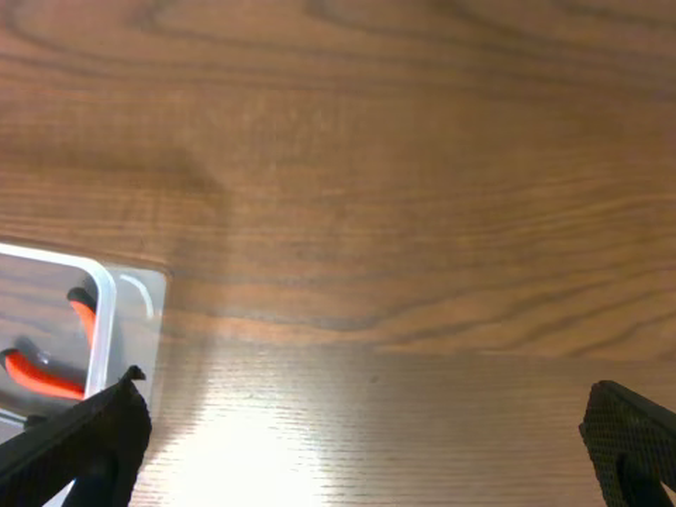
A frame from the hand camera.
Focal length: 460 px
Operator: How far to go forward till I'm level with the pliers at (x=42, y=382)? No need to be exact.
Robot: About 19cm
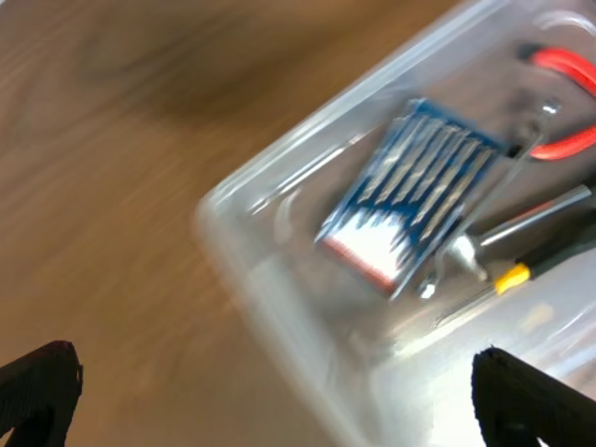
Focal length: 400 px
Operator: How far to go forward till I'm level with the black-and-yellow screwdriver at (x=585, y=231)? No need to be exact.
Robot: About 18cm
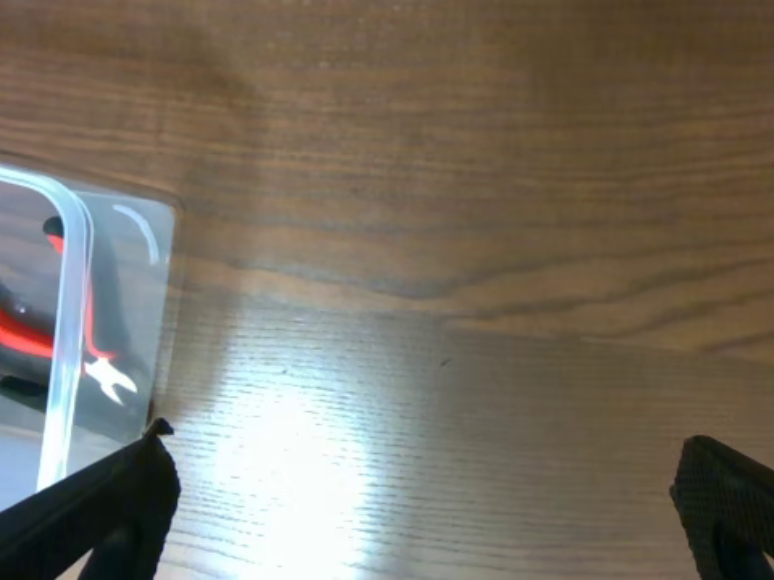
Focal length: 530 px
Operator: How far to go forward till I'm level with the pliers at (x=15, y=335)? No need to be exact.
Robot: About 19cm
